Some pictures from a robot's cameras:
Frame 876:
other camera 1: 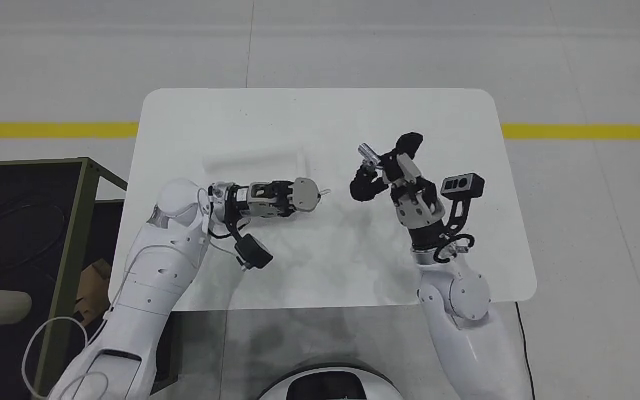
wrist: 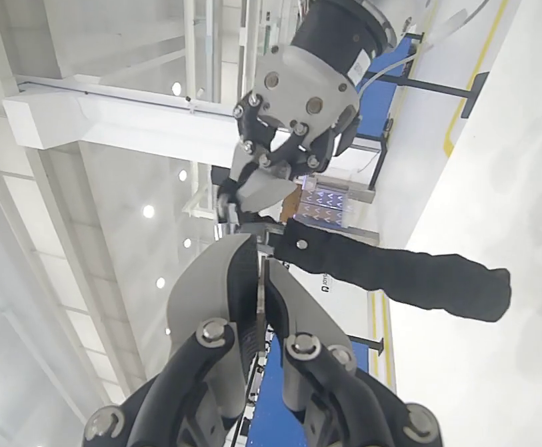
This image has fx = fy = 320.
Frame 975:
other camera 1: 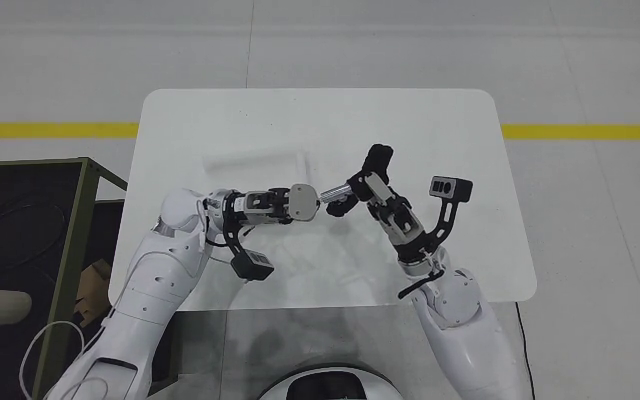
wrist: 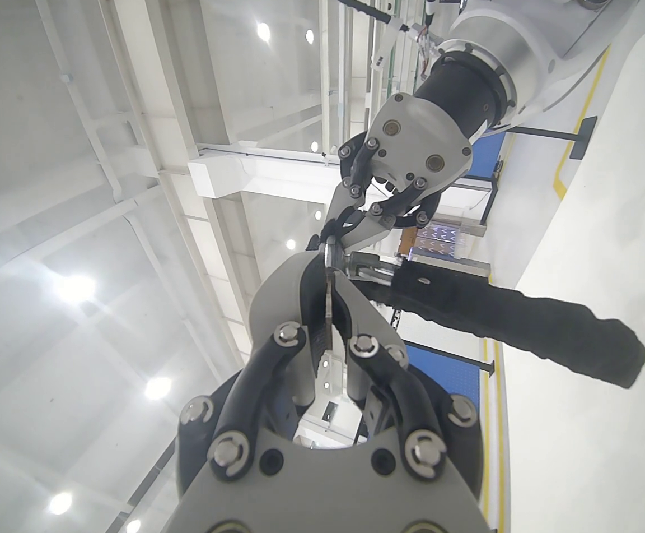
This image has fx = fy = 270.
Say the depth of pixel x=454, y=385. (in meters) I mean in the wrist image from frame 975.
around 2.55m
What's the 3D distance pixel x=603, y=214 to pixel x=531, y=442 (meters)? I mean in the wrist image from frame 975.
around 0.35m
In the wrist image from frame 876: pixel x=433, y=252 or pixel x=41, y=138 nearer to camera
pixel x=433, y=252
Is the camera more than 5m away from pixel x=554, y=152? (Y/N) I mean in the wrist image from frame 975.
N
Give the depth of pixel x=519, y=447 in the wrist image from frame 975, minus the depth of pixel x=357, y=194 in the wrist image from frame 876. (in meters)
-4.25m
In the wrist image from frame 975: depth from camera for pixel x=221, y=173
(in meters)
around 5.13m
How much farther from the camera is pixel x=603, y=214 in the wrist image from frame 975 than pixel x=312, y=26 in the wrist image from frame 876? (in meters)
0.12m
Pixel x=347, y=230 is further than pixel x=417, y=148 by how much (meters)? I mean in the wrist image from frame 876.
around 0.67m
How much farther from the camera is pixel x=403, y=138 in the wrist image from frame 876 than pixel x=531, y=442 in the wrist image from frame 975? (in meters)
3.50m
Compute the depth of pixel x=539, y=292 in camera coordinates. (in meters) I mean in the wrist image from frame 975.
around 0.49m
